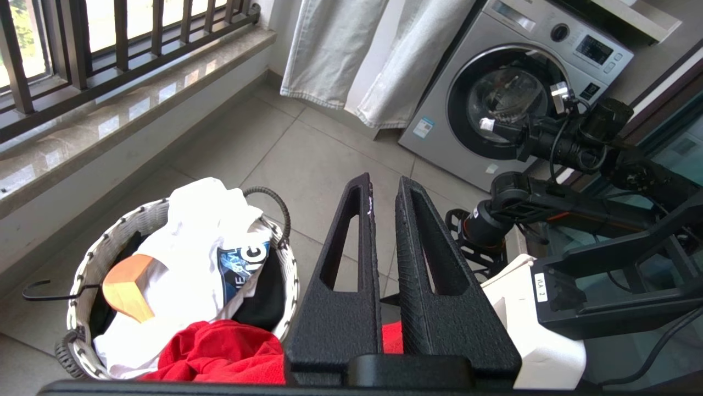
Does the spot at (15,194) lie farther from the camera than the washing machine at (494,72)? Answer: No
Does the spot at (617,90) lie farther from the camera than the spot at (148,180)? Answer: Yes
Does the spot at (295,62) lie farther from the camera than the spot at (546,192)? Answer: Yes
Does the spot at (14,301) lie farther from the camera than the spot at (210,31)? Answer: No
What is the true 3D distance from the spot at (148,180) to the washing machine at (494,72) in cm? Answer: 136.5 cm
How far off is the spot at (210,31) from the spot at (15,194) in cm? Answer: 77.5 cm
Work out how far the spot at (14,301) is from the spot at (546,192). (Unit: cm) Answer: 111.8 cm
